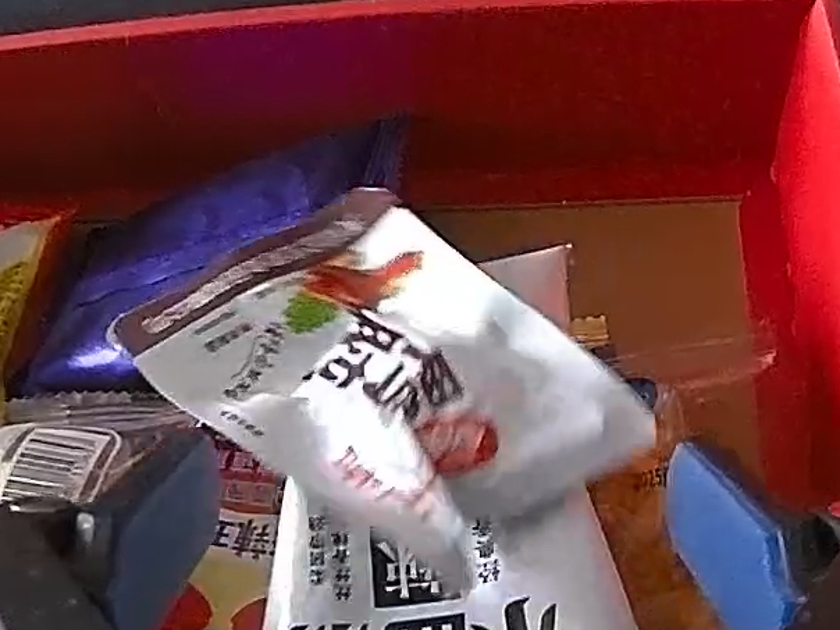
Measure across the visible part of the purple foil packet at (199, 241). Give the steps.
True size: about 10.4 cm
Endpoints: (21, 377), (350, 128)
Size in the image = sqrt((350 - 21)^2 + (377 - 128)^2) = 413 px
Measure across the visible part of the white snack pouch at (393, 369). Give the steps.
True size: about 5.2 cm
Endpoints: (303, 487), (474, 266)
Size in the image = sqrt((474 - 303)^2 + (487 - 266)^2) = 279 px
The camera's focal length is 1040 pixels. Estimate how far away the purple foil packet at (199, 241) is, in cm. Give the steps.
Depth = focal length * true size / size in the image = 1040 * 10.4 / 413 = 26.2 cm
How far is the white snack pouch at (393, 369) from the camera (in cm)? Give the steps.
Depth = focal length * true size / size in the image = 1040 * 5.2 / 279 = 19.4 cm
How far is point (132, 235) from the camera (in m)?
0.264
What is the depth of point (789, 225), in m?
0.251
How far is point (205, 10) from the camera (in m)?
0.295
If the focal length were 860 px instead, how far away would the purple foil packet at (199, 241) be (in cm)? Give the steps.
Depth = focal length * true size / size in the image = 860 * 10.4 / 413 = 21.7 cm
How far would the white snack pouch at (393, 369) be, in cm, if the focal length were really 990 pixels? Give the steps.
Depth = focal length * true size / size in the image = 990 * 5.2 / 279 = 18.5 cm
